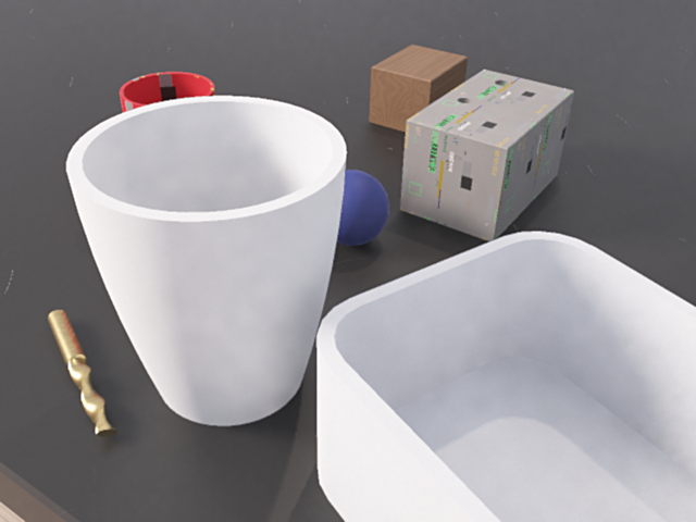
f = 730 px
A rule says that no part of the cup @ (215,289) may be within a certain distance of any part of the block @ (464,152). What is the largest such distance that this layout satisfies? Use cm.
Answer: 11.5 cm
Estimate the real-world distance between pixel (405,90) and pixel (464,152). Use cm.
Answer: 12.9 cm
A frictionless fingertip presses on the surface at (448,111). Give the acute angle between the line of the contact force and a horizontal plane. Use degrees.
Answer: 90°
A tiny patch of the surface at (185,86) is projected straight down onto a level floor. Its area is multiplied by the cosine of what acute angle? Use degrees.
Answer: 90°
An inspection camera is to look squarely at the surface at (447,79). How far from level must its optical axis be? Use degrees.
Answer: 0°
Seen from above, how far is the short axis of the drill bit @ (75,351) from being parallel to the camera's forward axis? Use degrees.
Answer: 59°
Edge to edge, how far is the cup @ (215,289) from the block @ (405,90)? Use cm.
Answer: 21.2 cm
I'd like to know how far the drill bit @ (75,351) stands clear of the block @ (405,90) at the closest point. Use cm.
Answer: 26.7 cm
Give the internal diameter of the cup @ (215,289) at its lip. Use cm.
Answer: 8.4 cm
